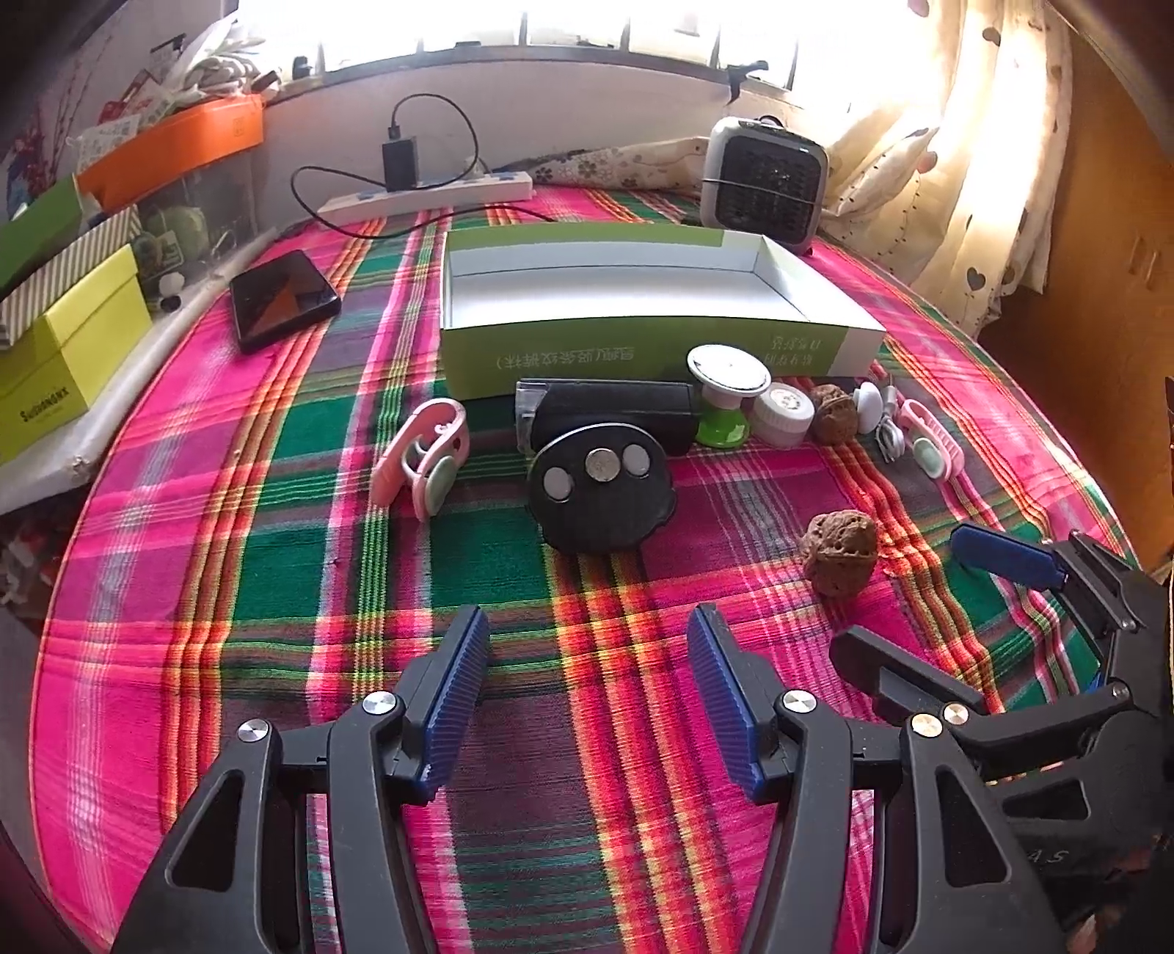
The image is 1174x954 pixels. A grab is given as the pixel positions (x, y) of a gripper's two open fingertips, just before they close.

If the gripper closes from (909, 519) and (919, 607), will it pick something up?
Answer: No

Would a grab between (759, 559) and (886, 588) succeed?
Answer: Yes

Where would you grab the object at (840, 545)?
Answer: [[814, 655], [823, 499]]

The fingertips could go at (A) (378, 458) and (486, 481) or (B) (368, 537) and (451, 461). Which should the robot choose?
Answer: A

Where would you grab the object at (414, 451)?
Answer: [[364, 456], [506, 483]]

